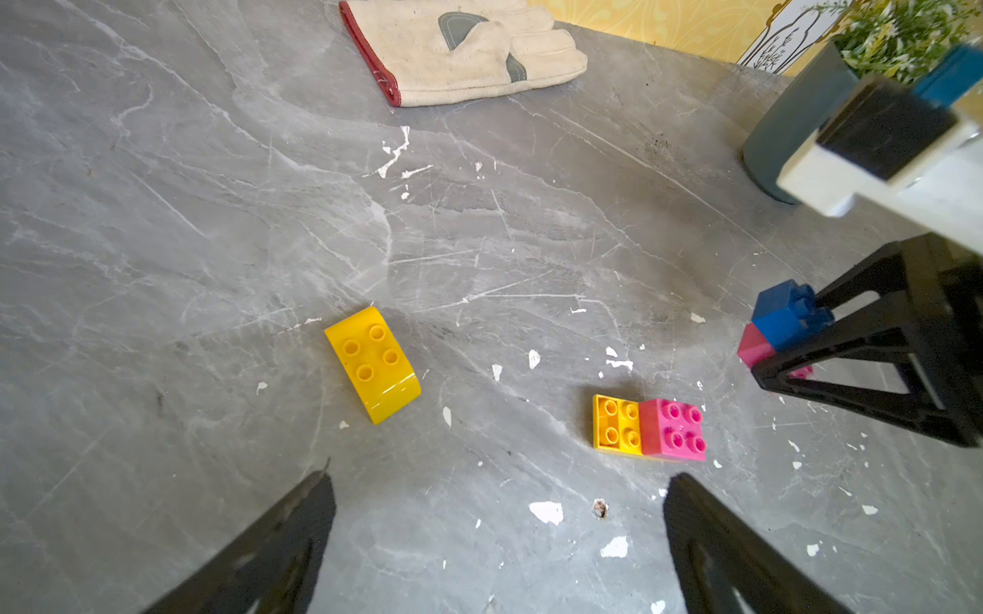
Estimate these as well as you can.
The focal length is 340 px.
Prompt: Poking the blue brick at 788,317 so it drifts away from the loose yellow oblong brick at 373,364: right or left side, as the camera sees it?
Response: left

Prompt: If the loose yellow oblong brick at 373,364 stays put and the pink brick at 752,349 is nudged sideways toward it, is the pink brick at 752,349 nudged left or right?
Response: left

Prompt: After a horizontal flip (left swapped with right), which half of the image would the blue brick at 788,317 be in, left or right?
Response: left

